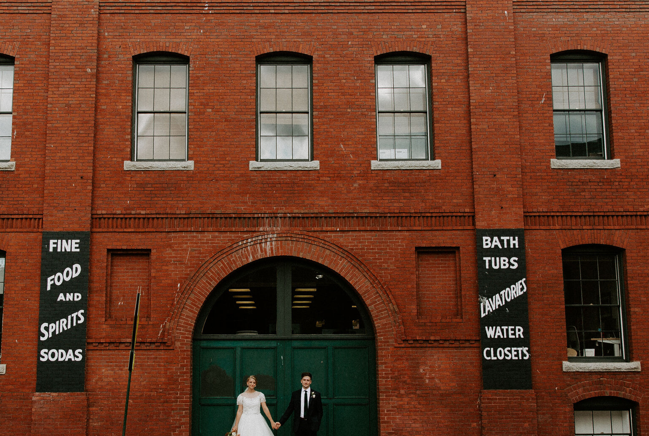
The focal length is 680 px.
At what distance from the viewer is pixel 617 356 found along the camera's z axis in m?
12.7

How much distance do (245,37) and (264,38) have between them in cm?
37

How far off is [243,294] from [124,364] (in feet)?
8.25

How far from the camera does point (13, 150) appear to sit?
492 inches

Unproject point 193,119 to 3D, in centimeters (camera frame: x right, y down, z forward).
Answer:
(-250, -187, 1289)

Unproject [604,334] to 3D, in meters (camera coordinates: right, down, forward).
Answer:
(5.12, 2.14, 12.75)

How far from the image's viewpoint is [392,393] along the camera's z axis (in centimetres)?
1201

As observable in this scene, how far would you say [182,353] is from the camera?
11951 millimetres

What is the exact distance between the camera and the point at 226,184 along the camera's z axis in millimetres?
12604

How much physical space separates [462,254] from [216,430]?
18.1 feet

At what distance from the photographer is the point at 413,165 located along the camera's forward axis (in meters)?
12.9

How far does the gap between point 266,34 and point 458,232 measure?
5.26 m

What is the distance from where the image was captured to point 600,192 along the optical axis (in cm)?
1300

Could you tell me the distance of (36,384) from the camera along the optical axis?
38.0 feet

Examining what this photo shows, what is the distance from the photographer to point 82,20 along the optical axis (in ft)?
42.6

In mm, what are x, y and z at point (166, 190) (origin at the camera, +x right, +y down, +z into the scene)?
(-2933, -505, 12497)

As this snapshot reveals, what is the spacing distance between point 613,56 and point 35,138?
436 inches

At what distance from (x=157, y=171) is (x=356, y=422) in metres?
5.90
